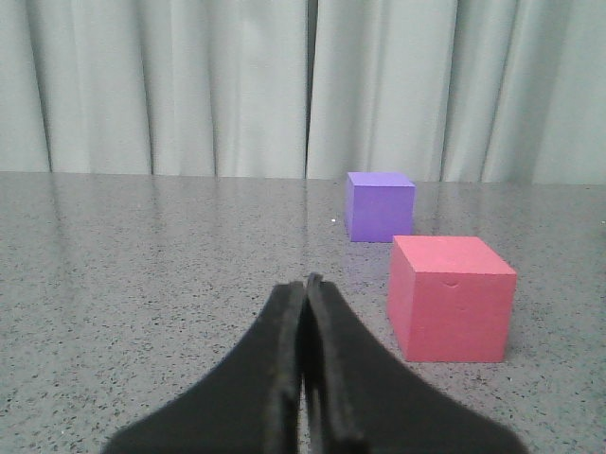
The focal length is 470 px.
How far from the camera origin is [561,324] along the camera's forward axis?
1.102 ft

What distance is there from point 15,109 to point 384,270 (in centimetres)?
58.6

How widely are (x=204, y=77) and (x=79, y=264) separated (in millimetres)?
359

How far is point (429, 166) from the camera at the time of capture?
70.6 cm

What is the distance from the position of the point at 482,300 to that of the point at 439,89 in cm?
45.9

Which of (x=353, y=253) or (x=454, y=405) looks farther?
(x=353, y=253)

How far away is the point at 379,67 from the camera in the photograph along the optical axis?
2.186 feet

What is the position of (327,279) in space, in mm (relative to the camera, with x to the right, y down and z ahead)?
(20, 60, 392)

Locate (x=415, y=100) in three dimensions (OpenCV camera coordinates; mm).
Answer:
(160, -155, 674)

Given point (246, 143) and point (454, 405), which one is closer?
point (454, 405)

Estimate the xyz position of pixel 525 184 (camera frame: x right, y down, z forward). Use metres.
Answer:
(0.341, -0.036, 0.725)

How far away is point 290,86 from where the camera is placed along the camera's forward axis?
2.216ft

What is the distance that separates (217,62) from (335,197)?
0.260 m

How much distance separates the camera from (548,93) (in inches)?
26.99

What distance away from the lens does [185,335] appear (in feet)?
1.011

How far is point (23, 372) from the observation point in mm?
269

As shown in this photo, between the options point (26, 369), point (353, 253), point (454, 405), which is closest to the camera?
point (454, 405)

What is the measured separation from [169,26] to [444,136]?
0.428 m

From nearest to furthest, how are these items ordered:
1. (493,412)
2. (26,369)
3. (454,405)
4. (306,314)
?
(454,405)
(306,314)
(493,412)
(26,369)

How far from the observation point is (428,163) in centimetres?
70.5

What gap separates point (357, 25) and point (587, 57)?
329mm

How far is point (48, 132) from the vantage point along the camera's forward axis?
27.58 inches

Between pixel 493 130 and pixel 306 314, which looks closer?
pixel 306 314
